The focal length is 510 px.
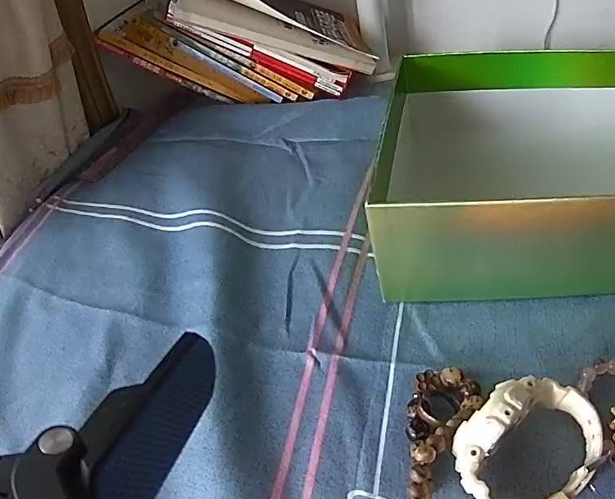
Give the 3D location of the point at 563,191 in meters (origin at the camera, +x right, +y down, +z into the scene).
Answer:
(0.182, -0.040, 0.327)

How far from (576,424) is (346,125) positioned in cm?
33.2

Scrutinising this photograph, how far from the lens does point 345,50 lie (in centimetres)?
48.8

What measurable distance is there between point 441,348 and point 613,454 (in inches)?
4.24

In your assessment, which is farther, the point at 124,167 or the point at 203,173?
the point at 124,167

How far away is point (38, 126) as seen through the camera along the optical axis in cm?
45.5

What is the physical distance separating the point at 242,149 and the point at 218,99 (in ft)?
0.412

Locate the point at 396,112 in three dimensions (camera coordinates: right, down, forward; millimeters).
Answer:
(61, -96, 343)

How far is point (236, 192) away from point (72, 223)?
17.1 centimetres

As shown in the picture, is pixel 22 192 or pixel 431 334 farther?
pixel 22 192

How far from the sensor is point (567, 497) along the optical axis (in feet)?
0.532

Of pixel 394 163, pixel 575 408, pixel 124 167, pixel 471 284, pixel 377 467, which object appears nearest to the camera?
pixel 575 408

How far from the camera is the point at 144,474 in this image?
3.33 inches

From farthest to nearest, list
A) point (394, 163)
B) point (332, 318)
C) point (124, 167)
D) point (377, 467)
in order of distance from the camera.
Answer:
point (124, 167), point (394, 163), point (332, 318), point (377, 467)

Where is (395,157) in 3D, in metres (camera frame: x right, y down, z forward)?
(0.059, -0.062, 0.336)

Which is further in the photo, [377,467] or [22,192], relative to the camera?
[22,192]

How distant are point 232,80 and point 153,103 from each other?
0.142m

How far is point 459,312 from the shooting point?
275 millimetres

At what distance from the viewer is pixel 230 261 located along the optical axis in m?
0.347

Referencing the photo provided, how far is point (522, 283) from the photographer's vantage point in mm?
259

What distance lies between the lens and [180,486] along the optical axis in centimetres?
23.1

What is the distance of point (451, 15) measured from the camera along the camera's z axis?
55.3cm

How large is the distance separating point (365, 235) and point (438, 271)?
0.085m
